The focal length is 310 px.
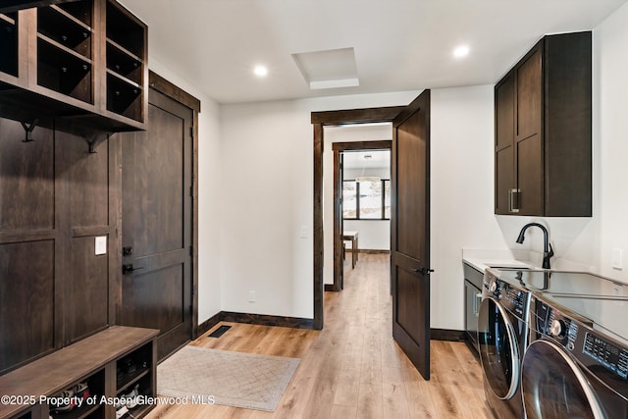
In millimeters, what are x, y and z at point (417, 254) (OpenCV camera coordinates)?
(866, 378, 2566)

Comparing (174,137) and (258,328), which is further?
(258,328)

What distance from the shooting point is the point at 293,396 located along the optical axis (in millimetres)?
2201

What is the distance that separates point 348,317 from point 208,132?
276cm

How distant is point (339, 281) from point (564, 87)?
3.75 metres

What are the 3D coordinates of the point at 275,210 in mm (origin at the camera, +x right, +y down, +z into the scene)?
(-448, 11, 3545)

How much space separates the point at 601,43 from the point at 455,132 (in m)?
1.22

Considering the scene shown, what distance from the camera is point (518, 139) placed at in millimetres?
2539

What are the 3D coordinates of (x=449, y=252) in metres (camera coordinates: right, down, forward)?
(1.39, 0.44, 3.15)

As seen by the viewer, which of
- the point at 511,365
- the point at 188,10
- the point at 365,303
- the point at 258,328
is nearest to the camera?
the point at 511,365

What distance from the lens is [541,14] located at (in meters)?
1.93

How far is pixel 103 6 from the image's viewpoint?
169cm

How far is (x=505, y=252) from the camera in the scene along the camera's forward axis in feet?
9.82

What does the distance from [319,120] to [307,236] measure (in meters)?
1.31

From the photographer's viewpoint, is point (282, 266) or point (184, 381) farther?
point (282, 266)

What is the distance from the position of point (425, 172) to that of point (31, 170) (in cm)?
250

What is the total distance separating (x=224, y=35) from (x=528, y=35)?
2.16 metres

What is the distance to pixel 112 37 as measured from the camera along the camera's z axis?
2045 millimetres

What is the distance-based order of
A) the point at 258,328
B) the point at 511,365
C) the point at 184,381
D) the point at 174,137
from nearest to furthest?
1. the point at 511,365
2. the point at 184,381
3. the point at 174,137
4. the point at 258,328

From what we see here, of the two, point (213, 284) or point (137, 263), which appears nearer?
point (137, 263)

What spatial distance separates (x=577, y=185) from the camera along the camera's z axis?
7.05 ft

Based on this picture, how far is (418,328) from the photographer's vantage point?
2527mm

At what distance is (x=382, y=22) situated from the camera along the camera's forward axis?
2.01 m
